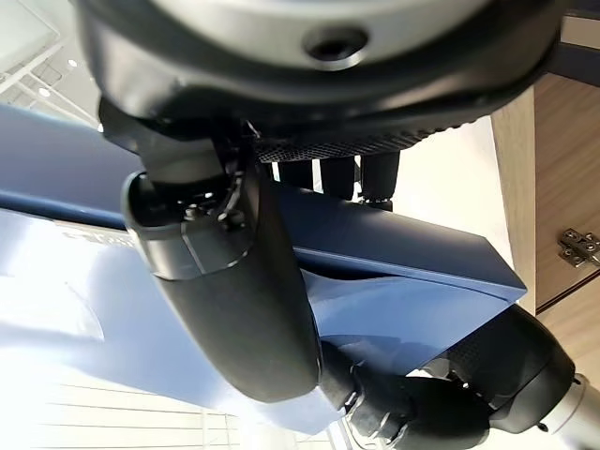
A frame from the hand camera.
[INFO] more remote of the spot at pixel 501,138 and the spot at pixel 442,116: The spot at pixel 501,138
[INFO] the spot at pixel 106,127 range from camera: 6 centimetres
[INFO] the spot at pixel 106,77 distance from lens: 5 centimetres
